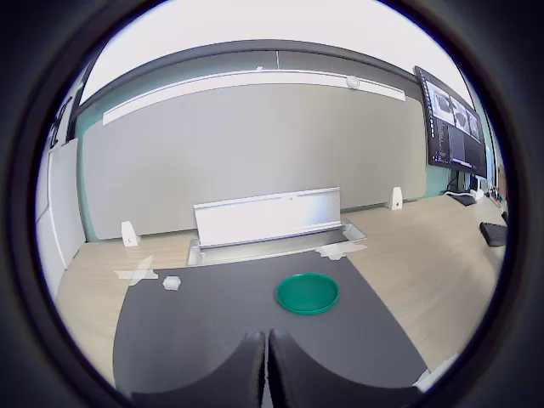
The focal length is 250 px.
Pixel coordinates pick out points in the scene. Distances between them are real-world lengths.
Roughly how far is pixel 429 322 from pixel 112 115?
69.6 centimetres

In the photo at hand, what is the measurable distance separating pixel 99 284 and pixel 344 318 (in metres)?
0.445

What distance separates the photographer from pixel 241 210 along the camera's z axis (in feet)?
1.592

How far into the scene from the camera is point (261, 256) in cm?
45.6

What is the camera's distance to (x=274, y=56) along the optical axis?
39.8 centimetres

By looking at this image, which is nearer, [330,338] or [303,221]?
[330,338]

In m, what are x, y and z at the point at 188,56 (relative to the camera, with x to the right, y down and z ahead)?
(-0.174, -0.312, 0.335)

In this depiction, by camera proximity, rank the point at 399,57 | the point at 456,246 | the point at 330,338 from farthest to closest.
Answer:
the point at 399,57
the point at 456,246
the point at 330,338

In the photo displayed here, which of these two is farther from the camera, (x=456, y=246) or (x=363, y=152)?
(x=363, y=152)

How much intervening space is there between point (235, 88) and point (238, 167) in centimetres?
16.3

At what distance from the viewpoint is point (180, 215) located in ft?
1.574

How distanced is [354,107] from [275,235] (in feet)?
1.095

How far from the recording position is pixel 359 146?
0.490 metres

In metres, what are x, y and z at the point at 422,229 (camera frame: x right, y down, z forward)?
(0.339, 0.044, 0.439)

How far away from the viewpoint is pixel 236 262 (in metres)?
0.403

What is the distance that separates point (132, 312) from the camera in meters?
0.259

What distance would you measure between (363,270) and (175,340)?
0.298 m

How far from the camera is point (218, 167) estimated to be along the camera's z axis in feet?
1.504

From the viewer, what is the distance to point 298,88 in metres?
0.422

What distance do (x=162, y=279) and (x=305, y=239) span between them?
30.1 centimetres

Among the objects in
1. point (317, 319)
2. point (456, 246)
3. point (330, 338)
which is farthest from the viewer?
point (456, 246)

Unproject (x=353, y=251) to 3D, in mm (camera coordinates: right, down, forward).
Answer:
(140, 72, 406)
